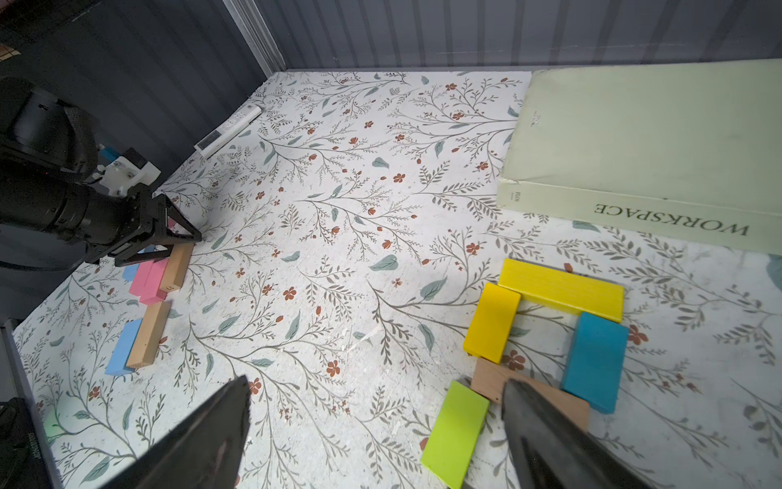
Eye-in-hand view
If the hand sits mid-frame, which side of it, left or right, has less room to spare because of the pale green book? Answer in JSON.
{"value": "right"}
From the camera's view, does the plain wood block at (486, 379) add to the count of things on the gripper's right side? Answer in JSON.
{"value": "yes"}
Dragging the long yellow block at (563, 291) to the right in the image: away from the centre or toward the centre? Answer in JSON.
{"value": "away from the centre"}
After mirroring the image left-to-right, would the short yellow block at (493, 322) sit to the left or right of the pale green book? Answer in JSON.
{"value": "right"}
If a tag for the gripper must sit beside it facing the teal block at (596, 360), should it go on the gripper's left or right side? Answer in JSON.
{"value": "right"}
Treating the image as a 2D array with row 0 at the bottom, is the teal block at (596, 360) in a higher-numbered row than the pale green book? Answer in JSON.
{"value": "no"}
